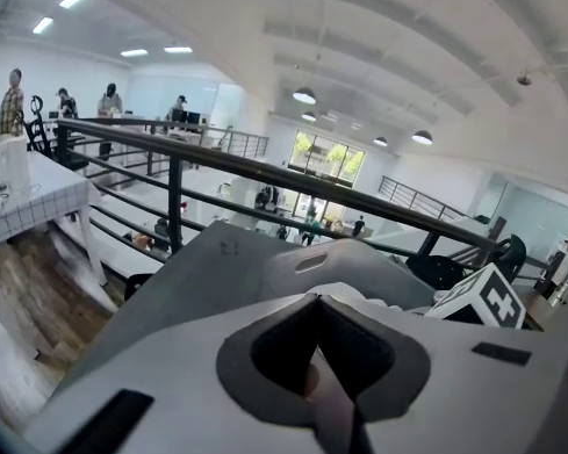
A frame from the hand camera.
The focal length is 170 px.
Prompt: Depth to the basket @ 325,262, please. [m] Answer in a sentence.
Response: That's 0.33 meters.

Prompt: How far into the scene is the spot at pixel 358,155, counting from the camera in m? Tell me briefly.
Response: Around 5.96 meters.

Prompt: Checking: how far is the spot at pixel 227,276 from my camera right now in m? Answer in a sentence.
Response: It's 0.50 meters away.

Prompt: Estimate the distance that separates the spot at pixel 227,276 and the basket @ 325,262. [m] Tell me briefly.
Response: 0.30 meters

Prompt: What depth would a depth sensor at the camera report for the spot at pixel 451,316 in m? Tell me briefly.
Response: 0.11 meters or so.

